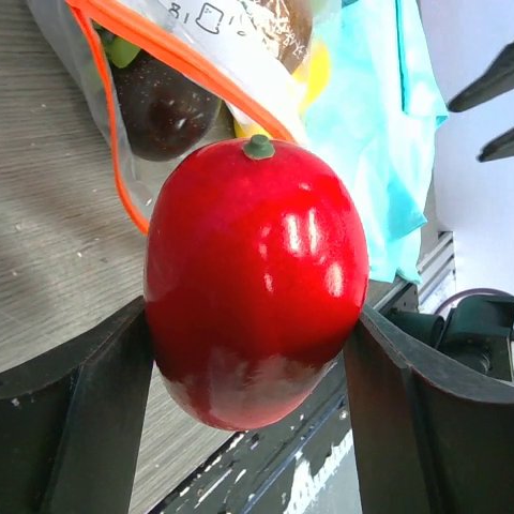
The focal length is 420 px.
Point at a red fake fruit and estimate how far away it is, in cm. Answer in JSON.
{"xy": [257, 259], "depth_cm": 8.9}
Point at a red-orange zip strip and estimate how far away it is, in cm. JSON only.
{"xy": [112, 15], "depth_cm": 11.8}
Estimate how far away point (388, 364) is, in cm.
9.1
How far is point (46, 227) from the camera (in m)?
0.214
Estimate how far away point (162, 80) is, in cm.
18.1
